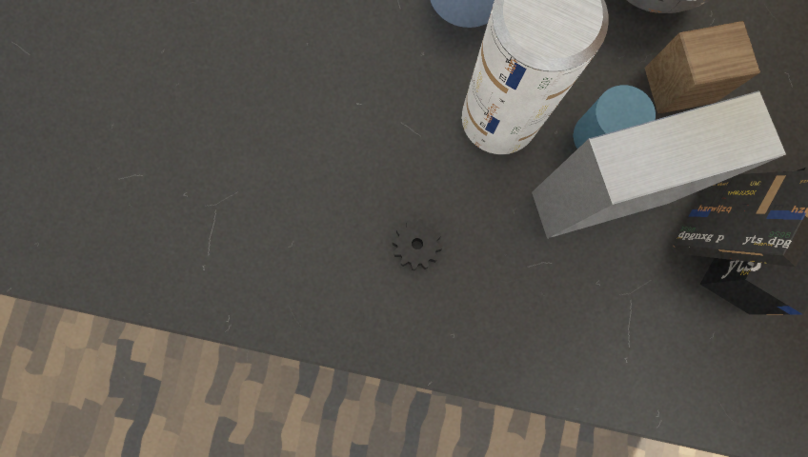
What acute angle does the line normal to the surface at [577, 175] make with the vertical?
90 degrees
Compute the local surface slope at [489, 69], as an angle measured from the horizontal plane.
90 degrees
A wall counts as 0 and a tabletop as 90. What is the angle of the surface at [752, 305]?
0 degrees
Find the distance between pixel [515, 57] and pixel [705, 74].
0.160 metres
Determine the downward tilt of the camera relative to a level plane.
81 degrees
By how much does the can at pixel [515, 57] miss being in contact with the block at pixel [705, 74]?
0.083 metres
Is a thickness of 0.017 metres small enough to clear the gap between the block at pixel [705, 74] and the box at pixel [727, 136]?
yes
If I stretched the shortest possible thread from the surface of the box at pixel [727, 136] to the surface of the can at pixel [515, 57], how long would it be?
0.029 metres
